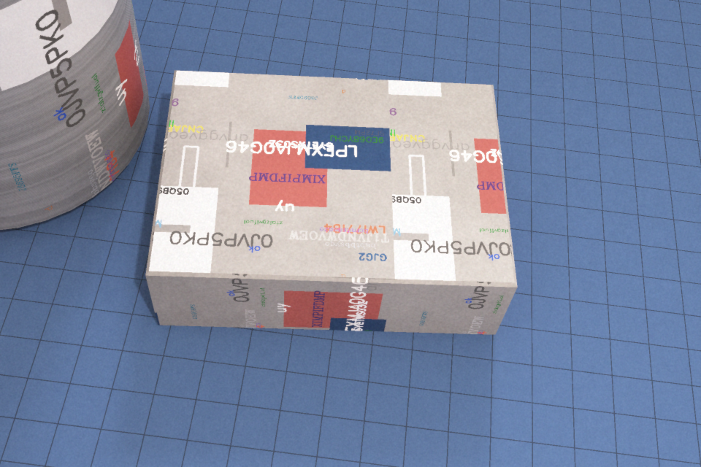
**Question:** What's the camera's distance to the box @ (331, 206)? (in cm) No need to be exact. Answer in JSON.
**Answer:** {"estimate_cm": 22}

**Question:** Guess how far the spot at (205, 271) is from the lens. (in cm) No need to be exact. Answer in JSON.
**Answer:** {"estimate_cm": 21}

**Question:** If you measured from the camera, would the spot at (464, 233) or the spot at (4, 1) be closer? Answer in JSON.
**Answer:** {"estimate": "spot at (4, 1)"}

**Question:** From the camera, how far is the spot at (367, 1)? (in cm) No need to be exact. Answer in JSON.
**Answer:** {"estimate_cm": 30}

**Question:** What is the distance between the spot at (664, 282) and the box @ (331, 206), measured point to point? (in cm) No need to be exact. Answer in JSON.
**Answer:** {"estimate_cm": 10}

